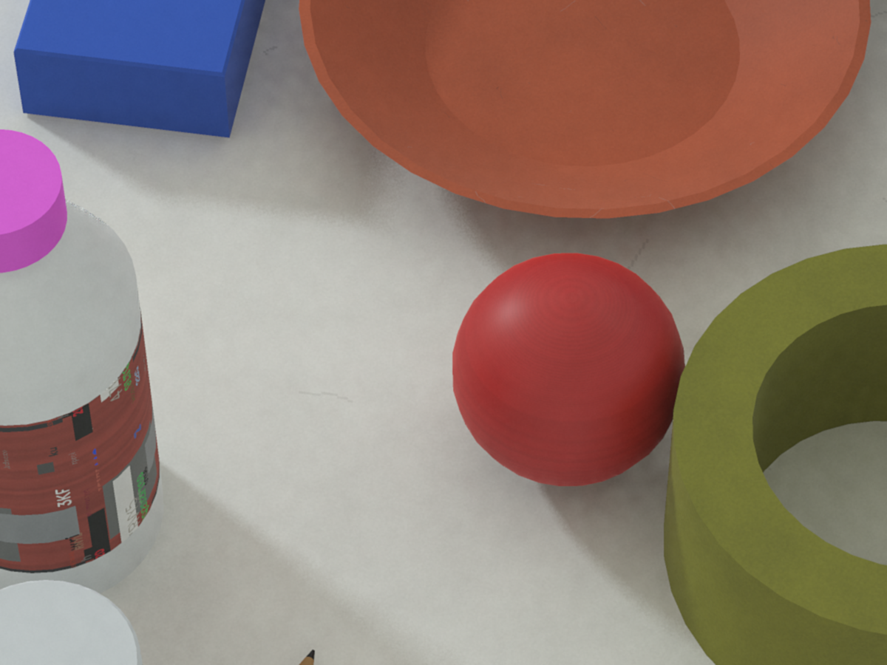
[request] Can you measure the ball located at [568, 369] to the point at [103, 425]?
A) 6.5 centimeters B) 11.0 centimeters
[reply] B)
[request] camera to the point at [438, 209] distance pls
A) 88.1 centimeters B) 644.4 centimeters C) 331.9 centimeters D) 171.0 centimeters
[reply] A)
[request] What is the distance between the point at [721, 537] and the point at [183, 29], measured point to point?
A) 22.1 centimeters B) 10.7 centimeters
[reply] A)
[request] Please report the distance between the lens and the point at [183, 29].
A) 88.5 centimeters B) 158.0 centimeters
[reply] A)
